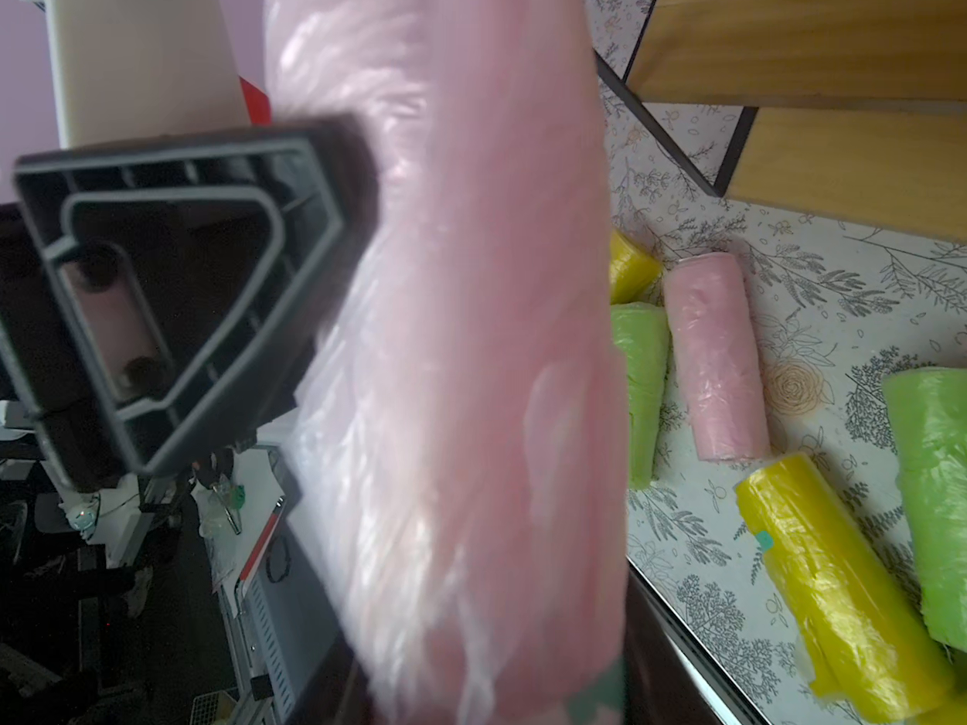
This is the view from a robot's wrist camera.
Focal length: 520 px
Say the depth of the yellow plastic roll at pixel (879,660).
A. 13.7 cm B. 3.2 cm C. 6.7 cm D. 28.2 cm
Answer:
D
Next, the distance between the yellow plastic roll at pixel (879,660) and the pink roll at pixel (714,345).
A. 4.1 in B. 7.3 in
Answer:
B
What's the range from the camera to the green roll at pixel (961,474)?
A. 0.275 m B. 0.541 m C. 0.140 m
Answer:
A
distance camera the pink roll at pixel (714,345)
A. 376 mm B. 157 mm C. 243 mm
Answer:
A
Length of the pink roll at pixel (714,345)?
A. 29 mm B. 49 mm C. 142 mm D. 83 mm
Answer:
C
